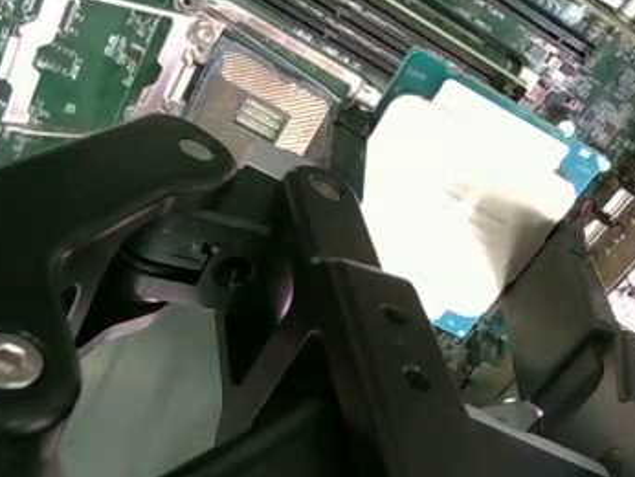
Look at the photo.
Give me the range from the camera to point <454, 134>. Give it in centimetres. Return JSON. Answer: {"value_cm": 14.0}
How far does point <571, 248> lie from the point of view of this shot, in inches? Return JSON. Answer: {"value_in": 5.6}
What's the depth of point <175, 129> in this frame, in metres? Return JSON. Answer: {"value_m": 0.114}
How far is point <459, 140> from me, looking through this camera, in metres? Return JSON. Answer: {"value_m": 0.141}
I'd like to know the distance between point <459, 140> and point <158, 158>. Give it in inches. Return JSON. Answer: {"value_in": 2.4}
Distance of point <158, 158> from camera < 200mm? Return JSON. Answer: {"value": true}
